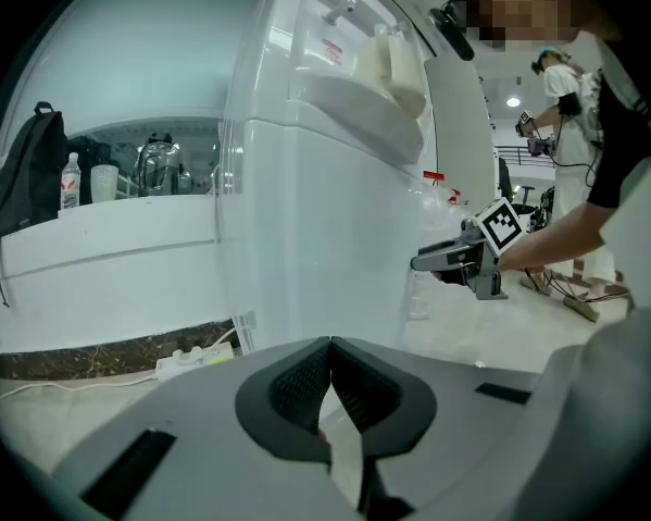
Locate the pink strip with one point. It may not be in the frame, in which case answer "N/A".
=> N/A
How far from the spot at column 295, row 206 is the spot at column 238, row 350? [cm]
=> Roughly 40.0 centimetres in a straight line.
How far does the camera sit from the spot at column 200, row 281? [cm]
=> About 31.0 centimetres from the camera.
